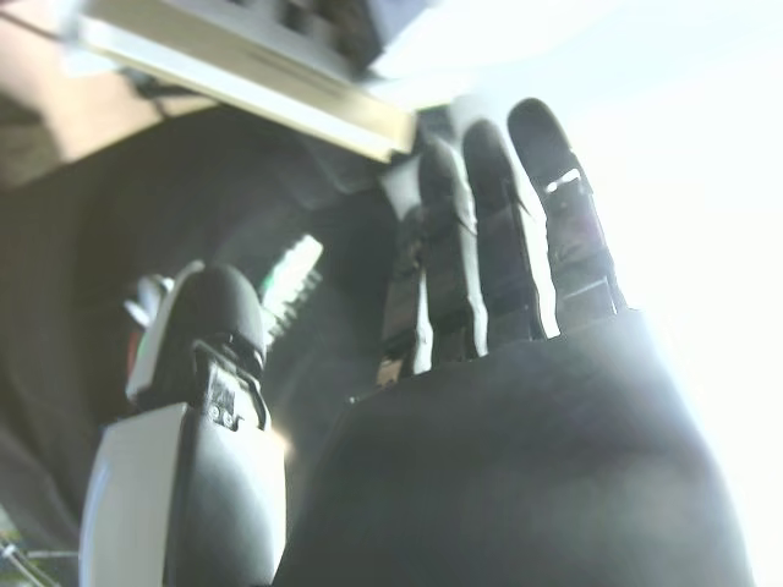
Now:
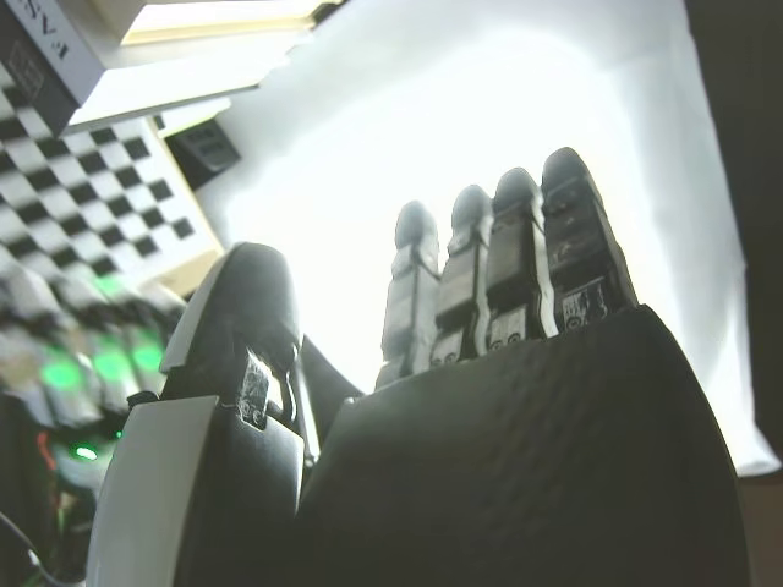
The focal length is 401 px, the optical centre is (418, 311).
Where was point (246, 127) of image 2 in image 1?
[466, 107]
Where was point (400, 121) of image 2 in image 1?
[648, 111]
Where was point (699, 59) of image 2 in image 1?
out of view
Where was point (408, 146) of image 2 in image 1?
[648, 140]
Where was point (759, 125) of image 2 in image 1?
out of view
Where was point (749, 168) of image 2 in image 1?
out of view
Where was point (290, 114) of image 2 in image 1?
[517, 95]
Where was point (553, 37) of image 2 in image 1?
out of view
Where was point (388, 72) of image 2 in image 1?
[649, 53]
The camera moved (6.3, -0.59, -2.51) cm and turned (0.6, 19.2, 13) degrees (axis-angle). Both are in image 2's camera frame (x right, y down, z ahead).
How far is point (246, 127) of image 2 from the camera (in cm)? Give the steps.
Same point in image 1: (466, 107)
Lens distortion: small
With the camera's turn undone = (466, 107) rotated by (-0.6, -19.2, -13) degrees = (282, 115)
Parallax in x = 282 - 246 = 36 px
Pixels from centre = 282 - 418 = -136 px
Depth = (focal length × move right - pixels from centre × move ahead) / parallax = (401 × 6.3 - (-136) × (-2.51)) / 36 = (2526.3 - 341.36) / 36 = 2184.94 / 36 = 60.7 cm
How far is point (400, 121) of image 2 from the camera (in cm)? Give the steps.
Same point in image 1: (648, 111)
Lens distortion: small
With the camera's turn undone = (648, 111) rotated by (-0.6, -19.2, -13) degrees = (451, 109)
Parallax in x = 451 - 400 = 51 px
Pixels from centre = 451 - 418 = 33 px
Depth = (focal length × move right - pixels from centre × move ahead) / parallax = (401 × 6.3 - 33 × (-2.51)) / 51 = (2526.3 - (-82.83)) / 51 = 2609.13 / 51 = 51.2 cm
